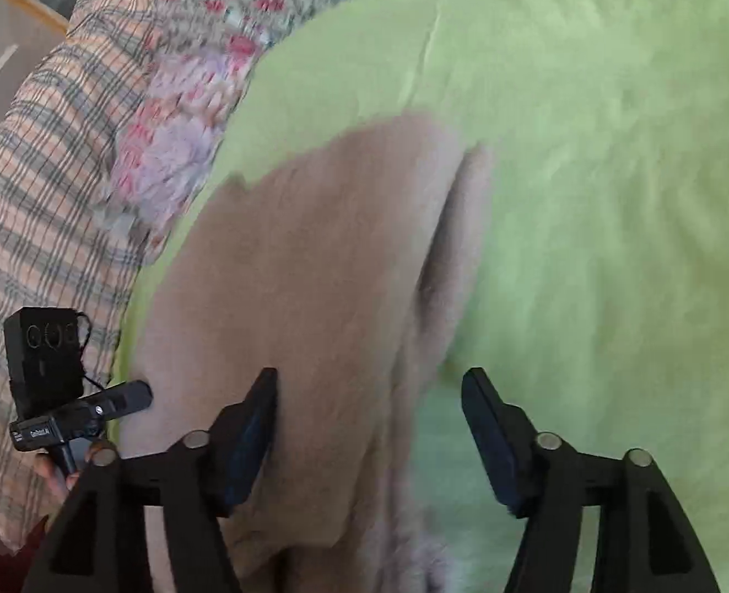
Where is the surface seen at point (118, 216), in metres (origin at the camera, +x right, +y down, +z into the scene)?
(-0.481, -0.151, 0.524)

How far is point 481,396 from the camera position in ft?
0.312

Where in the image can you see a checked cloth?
(16,197)

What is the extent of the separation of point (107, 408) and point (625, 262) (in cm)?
27.7

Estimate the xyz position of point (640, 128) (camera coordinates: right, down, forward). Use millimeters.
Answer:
(134, -81, 110)

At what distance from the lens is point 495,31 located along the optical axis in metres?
0.179

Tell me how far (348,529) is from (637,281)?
135 mm

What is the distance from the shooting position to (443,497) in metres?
0.115

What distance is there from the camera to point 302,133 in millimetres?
308

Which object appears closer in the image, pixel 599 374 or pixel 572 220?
pixel 599 374

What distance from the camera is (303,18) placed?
14.88 inches

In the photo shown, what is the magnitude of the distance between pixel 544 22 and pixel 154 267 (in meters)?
0.592

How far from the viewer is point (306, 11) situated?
14.28 inches

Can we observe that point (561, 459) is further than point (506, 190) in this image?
No

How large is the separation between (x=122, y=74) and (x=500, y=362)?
0.768 meters

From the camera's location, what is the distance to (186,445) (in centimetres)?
7.5

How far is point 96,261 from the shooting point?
1.570 ft

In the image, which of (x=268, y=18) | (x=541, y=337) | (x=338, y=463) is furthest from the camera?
(x=268, y=18)
